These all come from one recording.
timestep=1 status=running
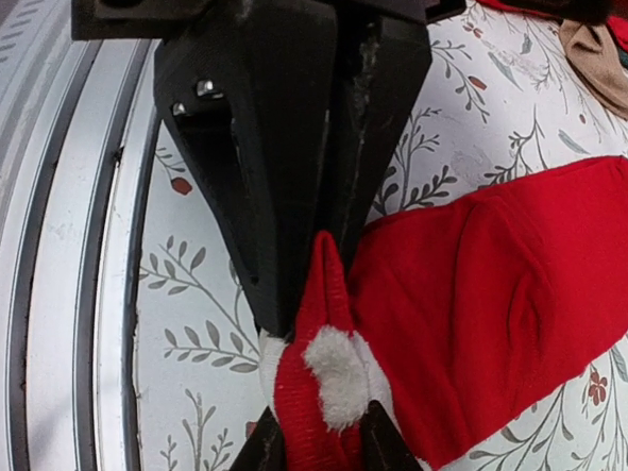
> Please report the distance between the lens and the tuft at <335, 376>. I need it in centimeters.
7.6 centimeters
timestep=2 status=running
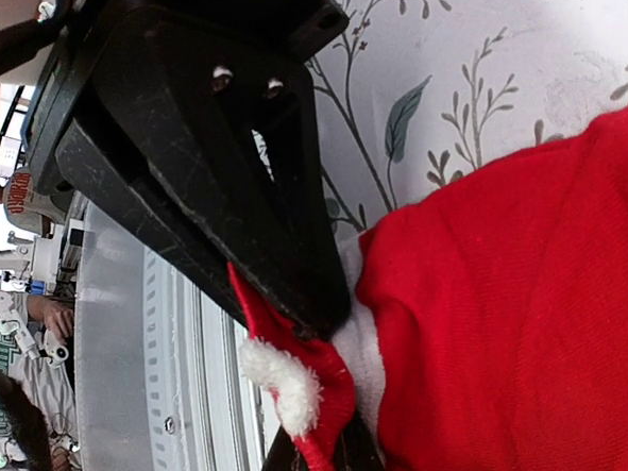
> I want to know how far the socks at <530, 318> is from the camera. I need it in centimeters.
6.2 centimeters
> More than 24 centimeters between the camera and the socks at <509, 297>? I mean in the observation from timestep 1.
no
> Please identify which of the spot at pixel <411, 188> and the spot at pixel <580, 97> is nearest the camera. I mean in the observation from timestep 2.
the spot at pixel <580, 97>
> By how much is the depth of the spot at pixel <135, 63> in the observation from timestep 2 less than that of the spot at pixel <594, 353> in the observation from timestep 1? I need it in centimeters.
5.8 centimeters
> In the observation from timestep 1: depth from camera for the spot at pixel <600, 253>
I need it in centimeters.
13.0 centimeters
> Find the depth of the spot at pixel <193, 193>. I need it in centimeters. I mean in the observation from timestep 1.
12.3 centimeters
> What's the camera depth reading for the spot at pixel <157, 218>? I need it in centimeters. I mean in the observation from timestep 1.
11.8 centimeters
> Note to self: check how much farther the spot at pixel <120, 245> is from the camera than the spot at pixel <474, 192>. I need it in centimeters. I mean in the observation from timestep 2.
23.3 centimeters
